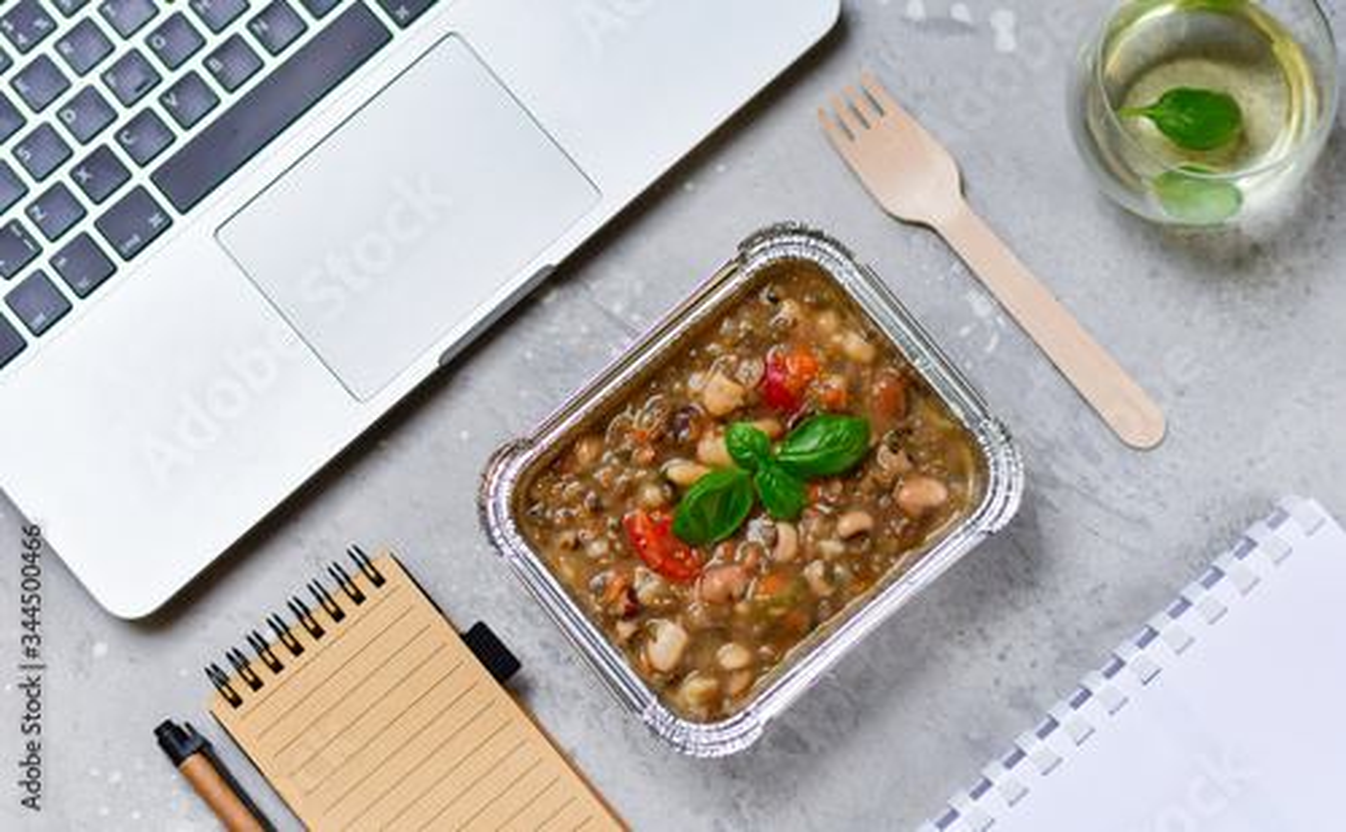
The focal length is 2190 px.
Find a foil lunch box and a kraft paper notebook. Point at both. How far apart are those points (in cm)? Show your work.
Foil lunch box: pixel (631, 375), depth ≈ 72.5 cm
Kraft paper notebook: pixel (397, 720), depth ≈ 73.8 cm
Offset across the image ≈ 14.0 cm
Depth offset = 73.8 − 72.5 = 1.3 cm
Total distance = √(offset across the image² + depth offset²) = √(14.0² + 1.3²) = 14.1 cm
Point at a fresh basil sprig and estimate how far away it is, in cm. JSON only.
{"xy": [768, 475], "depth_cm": 70.4}
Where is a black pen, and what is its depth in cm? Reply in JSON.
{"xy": [211, 776], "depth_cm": 73.6}
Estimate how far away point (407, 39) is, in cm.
72.2
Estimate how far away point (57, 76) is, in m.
0.710
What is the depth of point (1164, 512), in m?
0.742
